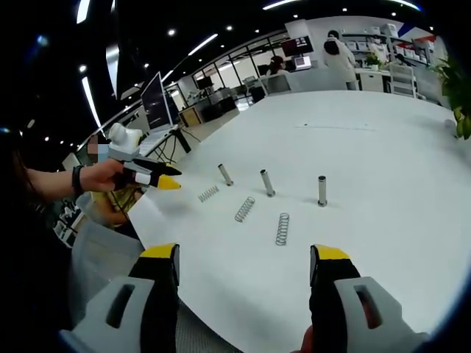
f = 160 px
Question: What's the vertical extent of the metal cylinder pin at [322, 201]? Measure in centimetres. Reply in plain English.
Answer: Its top is 5.7 centimetres up.

